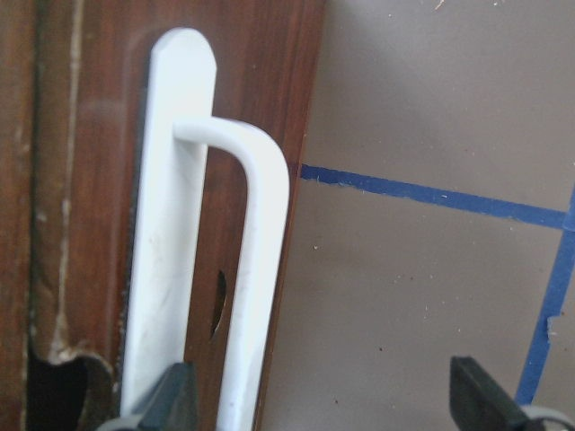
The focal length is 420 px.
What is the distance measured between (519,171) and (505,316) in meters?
0.085

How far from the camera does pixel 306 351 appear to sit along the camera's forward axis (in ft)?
0.941

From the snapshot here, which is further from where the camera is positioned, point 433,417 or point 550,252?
point 433,417

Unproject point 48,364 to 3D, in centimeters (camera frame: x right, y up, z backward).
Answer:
(-5.8, -3.6, -10.1)

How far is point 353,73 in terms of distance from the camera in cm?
25.2

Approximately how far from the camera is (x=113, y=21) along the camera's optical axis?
0.088 metres

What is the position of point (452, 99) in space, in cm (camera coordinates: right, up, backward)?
(9.3, 6.7, -23.7)

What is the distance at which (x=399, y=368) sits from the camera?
26.7 centimetres

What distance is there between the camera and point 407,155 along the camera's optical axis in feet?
0.816

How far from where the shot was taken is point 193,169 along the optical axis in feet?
0.398

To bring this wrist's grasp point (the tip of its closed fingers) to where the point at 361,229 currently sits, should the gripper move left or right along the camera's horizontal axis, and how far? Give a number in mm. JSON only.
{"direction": "right", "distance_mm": 34}

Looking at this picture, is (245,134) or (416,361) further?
(416,361)

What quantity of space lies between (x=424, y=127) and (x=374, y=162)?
0.035 meters

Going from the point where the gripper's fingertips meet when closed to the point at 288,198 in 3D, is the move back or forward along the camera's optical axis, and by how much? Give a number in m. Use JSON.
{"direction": "forward", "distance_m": 0.100}

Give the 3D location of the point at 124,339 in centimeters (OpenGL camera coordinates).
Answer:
(-4.6, -3.4, -11.6)

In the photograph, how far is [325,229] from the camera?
10.67 inches

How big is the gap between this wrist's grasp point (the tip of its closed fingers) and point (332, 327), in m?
0.120

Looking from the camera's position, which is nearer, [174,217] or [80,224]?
[80,224]

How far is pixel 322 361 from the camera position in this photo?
0.932ft

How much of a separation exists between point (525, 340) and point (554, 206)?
3.13 inches

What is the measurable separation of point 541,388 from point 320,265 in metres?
0.147

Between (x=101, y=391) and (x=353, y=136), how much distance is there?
0.639 ft

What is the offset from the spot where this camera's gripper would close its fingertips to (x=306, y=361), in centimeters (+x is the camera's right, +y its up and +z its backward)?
(0.0, -4.2, -12.7)

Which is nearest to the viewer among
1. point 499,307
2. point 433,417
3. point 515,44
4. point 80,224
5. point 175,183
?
point 80,224

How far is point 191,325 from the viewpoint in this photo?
157mm

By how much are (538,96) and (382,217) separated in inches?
4.18

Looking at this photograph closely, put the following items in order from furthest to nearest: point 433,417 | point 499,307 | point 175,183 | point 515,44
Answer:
point 433,417
point 499,307
point 515,44
point 175,183
